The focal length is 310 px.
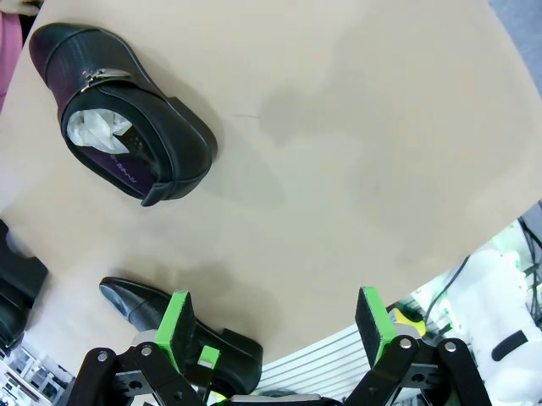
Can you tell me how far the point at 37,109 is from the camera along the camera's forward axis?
12.24 inches

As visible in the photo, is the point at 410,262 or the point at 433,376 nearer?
the point at 433,376

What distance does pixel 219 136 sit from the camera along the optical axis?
0.299m

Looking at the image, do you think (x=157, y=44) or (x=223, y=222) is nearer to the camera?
(x=157, y=44)

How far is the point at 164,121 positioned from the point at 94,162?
0.078 m

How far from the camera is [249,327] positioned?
43.2cm

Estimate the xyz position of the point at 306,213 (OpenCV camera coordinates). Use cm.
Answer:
(3.8, 0.4, 32.6)

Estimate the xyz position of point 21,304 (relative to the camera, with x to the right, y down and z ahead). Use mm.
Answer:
(-451, 172, 404)

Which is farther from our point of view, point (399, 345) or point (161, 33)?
point (161, 33)

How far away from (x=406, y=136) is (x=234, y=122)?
168mm

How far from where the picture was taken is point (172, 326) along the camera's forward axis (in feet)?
0.353

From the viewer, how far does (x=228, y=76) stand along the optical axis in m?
0.269

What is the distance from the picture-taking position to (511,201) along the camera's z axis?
27.7cm

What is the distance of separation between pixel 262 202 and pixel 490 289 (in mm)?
386

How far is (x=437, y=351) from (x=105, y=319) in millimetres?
576

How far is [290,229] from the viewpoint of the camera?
33.9 cm

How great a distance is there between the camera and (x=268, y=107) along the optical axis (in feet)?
0.913
